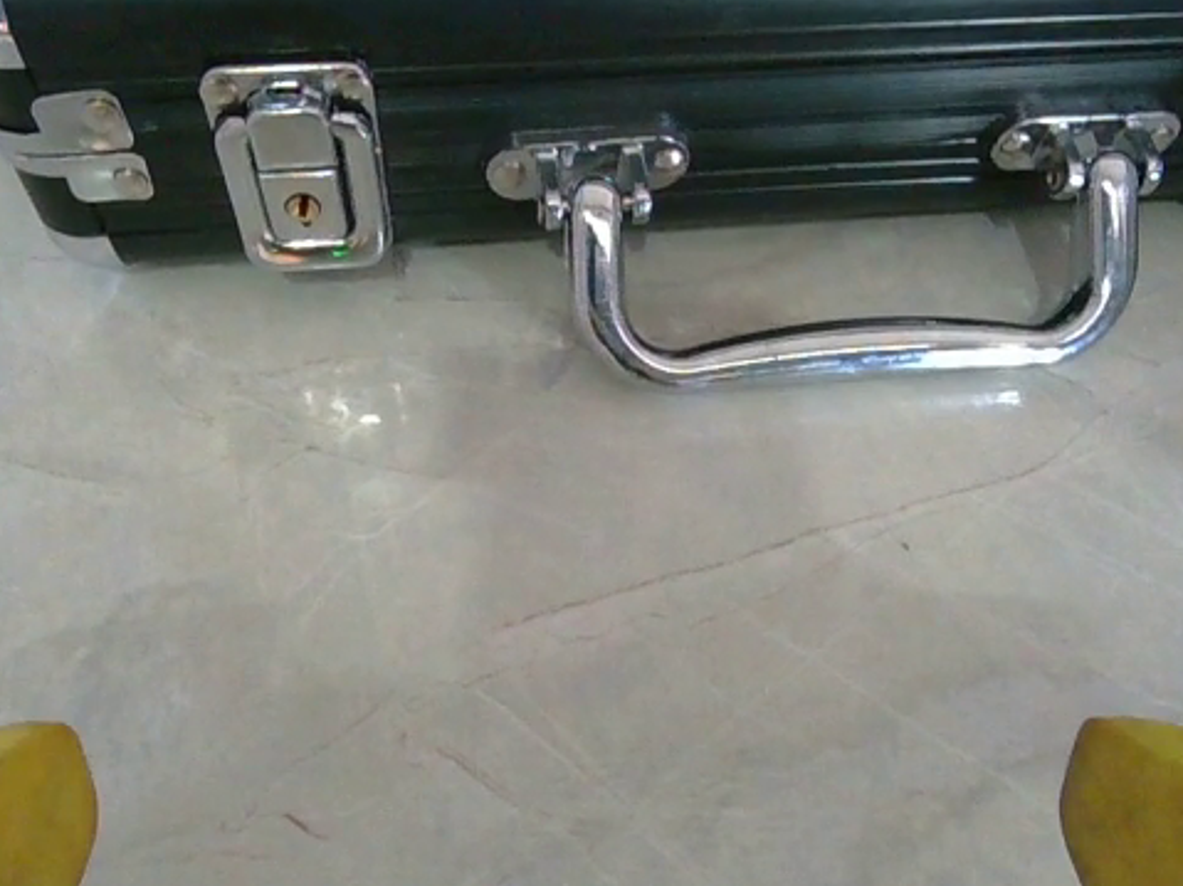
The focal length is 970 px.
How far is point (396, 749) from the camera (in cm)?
13.9
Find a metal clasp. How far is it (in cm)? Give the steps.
Pixel: (297, 139)
Edge pixels: (226, 175), (380, 155)
Size in the image = sqrt((380 - 226)^2 + (175 - 155)^2) = 155 px
Real size: about 2.6 cm
Depth = focal length * real size / size in the image = 970 * 2.6 / 155 = 16.3 cm
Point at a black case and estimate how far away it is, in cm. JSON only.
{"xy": [840, 1], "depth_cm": 15.6}
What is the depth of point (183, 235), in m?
0.176
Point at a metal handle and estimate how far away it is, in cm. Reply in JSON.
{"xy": [853, 346], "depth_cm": 17.5}
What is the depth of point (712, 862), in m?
0.131
